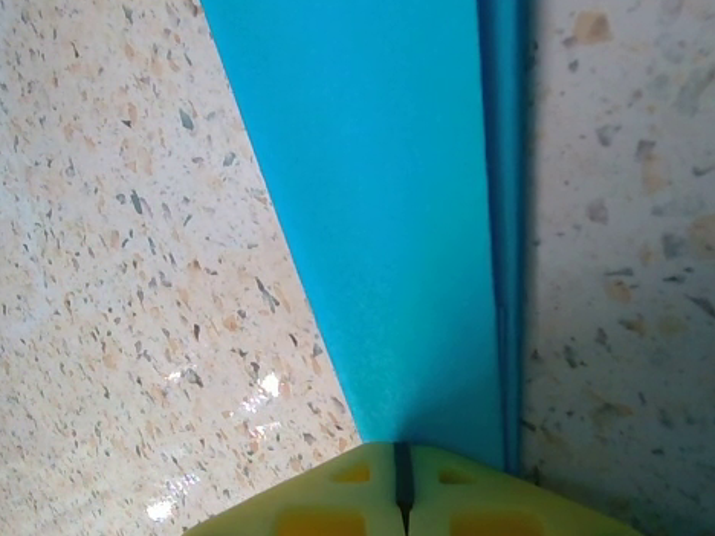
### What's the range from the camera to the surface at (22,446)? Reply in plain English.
From where the picture was taken, the surface at (22,446) is about 218mm away.

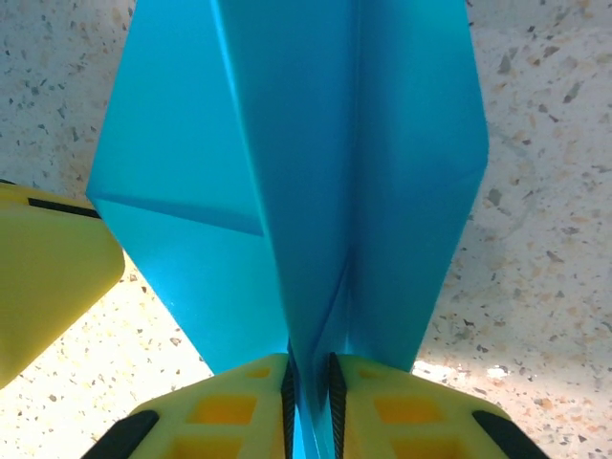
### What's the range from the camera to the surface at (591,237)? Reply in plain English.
From where the picture was taken, the surface at (591,237) is about 90mm away.

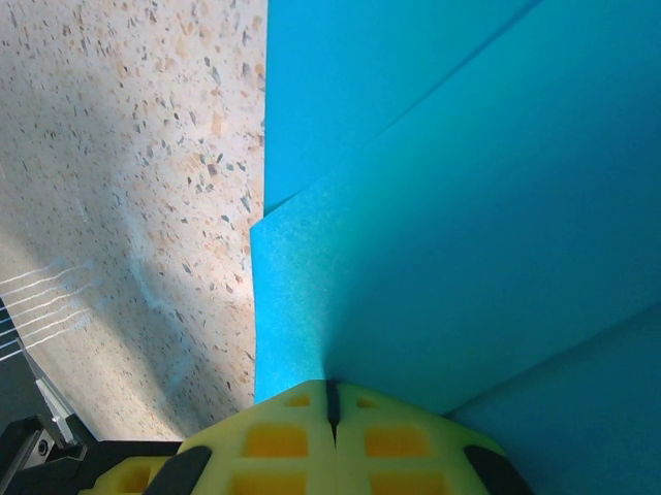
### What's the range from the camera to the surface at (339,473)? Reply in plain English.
From where the picture was taken, the surface at (339,473) is about 55mm away.

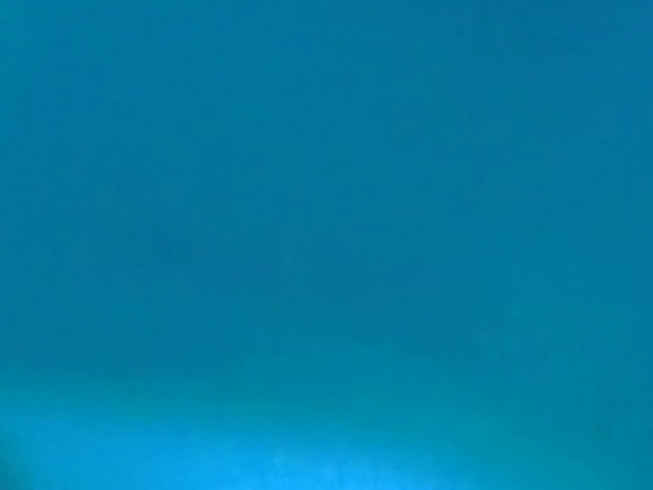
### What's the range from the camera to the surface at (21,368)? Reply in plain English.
From where the picture was taken, the surface at (21,368) is about 85mm away.

